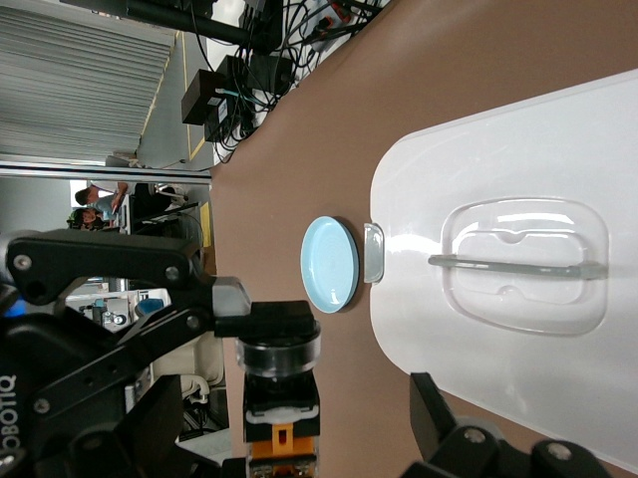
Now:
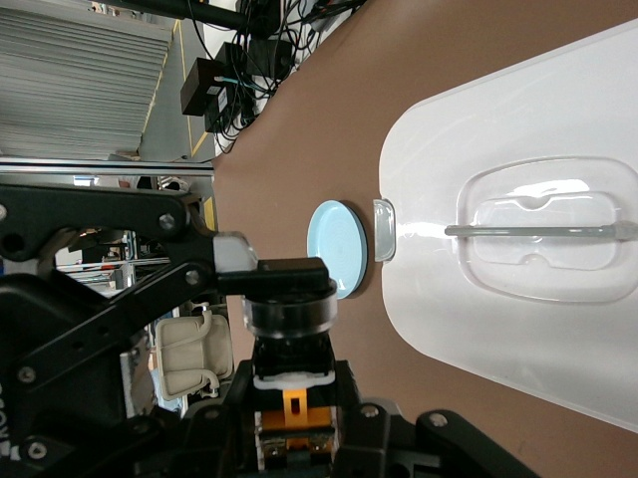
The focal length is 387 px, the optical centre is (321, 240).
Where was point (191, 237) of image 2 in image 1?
[193, 285]
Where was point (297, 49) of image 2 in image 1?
[297, 66]
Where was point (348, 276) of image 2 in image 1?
[340, 290]
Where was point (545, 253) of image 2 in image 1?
[520, 286]
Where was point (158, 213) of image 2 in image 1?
[164, 265]
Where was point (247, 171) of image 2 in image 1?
[245, 182]
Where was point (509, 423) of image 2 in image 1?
hidden
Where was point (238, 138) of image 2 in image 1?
[237, 149]
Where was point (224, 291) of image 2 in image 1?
[221, 333]
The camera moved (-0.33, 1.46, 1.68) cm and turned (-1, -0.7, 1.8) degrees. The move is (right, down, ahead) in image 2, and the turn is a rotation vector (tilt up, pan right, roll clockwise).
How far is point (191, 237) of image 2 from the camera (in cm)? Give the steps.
Same point in image 1: (193, 285)
Lens distortion: small
Without the rotation = (193, 285) rotated by (1, 0.7, -1.8) degrees = (200, 282)
Shift in y = 282 - 237 = 45 px
Pixels from centre = 282 - 240 = 42 px
Depth = (focal length · move down - pixels from centre · move ahead) / shift = (387 · 1.46 - 42 · 1.68) / 45 = (565.02 - 70.56) / 45 = 494.46 / 45 = 11.0 cm
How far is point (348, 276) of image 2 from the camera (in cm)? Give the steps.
Same point in image 1: (340, 290)
Lens distortion: small
Without the rotation = (340, 290) rotated by (1, 0.7, -1.8) degrees = (346, 282)
Shift in y = 282 - 276 = 6 px, too small to triangulate
Depth by eye ≈ 67.5 cm
